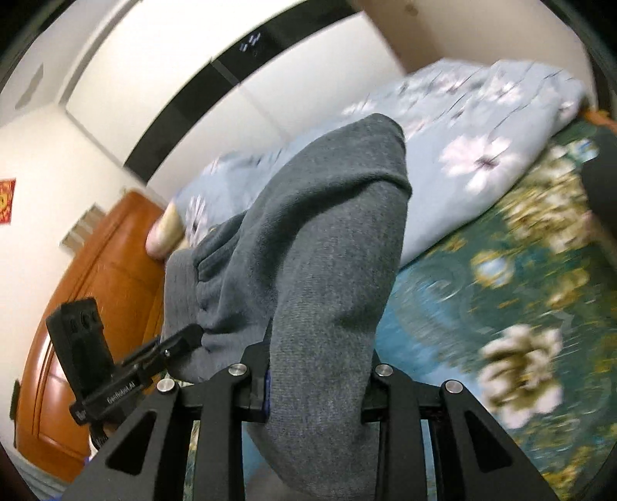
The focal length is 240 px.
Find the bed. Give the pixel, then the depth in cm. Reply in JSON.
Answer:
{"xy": [482, 289], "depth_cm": 32.0}

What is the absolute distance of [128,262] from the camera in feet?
3.26

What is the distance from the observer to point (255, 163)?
1.16 meters

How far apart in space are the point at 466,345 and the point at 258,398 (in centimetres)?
35.6

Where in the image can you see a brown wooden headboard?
(93, 293)

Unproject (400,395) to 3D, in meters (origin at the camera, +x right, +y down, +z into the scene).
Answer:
(0.032, 0.045, 0.068)

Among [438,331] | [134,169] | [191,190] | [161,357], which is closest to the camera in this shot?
[161,357]

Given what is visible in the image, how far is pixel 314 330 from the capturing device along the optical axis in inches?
3.32

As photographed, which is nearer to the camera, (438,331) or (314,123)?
(438,331)

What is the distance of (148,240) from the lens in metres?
1.10

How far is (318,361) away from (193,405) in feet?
0.15

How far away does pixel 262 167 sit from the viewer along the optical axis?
1.17 m

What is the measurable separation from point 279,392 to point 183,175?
75.58 inches

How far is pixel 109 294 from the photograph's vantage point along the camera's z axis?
0.83 meters

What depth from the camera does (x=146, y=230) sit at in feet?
3.93

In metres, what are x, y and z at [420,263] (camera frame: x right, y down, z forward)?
(0.222, -0.002, 0.430)

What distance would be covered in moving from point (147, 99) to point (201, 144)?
23.56 inches

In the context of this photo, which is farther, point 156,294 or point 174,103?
point 174,103

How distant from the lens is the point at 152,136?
1.29 meters
